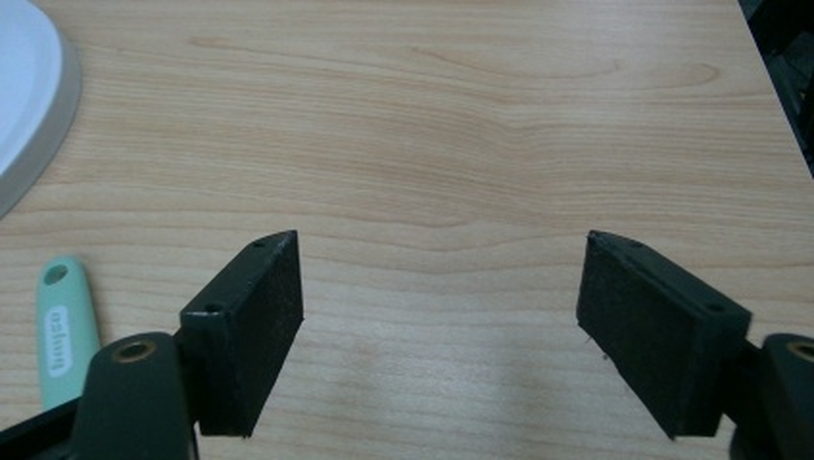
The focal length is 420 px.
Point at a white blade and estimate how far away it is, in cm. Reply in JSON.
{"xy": [68, 332], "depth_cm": 13.2}
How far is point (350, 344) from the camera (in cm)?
13.5
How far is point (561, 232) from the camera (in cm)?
15.1
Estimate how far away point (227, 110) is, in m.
0.189
